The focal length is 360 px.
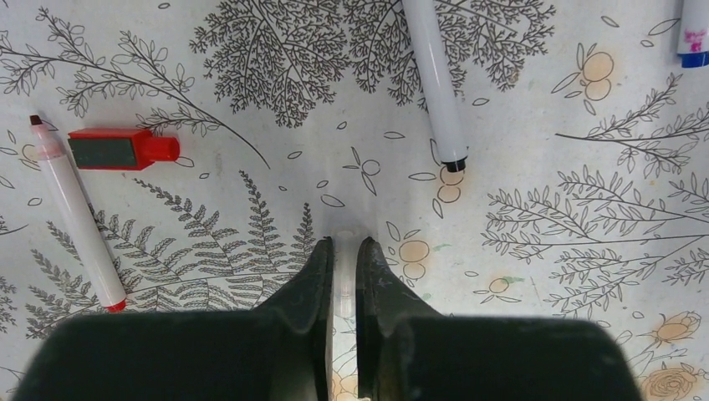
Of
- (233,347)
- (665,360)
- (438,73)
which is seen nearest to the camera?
(233,347)

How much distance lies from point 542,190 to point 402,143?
0.195 ft

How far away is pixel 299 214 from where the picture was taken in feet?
0.481

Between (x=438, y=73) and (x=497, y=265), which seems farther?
(x=497, y=265)

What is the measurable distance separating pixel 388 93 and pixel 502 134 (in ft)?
0.149

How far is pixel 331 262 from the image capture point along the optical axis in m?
0.113

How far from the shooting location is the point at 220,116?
0.431 ft

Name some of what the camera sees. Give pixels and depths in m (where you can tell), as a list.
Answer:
- blue-ended pen [691, 34]
- small clear cap [343, 275]
- red pen cap [125, 150]: 0.124 m

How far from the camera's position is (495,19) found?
0.117 metres

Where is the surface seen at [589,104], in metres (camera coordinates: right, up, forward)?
(0.084, 0.036, 0.128)

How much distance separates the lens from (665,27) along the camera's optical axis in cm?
11.8

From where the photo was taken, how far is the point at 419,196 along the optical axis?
0.470ft

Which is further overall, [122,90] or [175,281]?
[175,281]

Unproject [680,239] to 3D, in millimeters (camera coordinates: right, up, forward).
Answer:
(136, -15, 149)

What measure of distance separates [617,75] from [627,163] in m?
0.034

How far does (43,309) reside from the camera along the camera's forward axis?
168 mm

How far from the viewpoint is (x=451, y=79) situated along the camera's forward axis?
125 mm

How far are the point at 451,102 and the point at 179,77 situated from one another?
9.6 centimetres
